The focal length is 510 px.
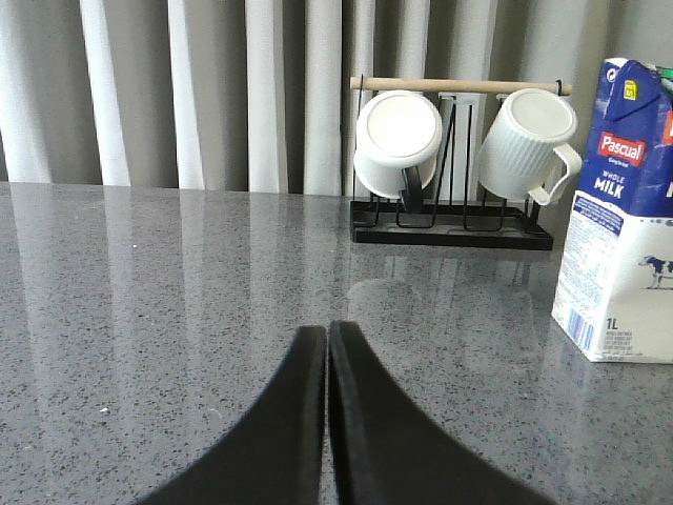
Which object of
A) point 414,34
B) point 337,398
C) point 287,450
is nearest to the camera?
point 287,450

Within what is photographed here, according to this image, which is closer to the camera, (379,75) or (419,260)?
(419,260)

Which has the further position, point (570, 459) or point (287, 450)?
point (570, 459)

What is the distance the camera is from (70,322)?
0.395 meters

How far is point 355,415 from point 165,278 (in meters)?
0.429

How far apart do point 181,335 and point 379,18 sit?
1.647 ft

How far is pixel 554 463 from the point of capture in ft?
0.892

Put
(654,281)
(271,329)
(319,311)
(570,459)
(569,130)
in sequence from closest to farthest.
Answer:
(570,459) < (654,281) < (271,329) < (319,311) < (569,130)

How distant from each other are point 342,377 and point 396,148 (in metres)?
0.430

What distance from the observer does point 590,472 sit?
0.266m

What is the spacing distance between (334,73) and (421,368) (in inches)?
18.72

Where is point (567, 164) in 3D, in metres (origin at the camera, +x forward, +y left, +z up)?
(0.503, -0.223, 0.063)

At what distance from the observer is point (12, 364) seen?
13.42 inches

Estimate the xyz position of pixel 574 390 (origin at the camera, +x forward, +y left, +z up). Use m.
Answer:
(0.331, -0.151, -0.103)

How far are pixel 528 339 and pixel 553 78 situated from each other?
0.465 meters

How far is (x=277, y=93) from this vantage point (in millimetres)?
729

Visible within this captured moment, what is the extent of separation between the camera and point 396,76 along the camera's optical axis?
2.317 feet

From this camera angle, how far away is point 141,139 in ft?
2.536

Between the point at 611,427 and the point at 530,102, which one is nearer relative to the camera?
the point at 611,427

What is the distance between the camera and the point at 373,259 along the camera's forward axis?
0.535 m

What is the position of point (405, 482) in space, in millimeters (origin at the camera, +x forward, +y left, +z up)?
(61, -8, -30)

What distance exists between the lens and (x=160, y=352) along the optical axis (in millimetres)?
357

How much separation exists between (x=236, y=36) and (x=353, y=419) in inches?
29.23
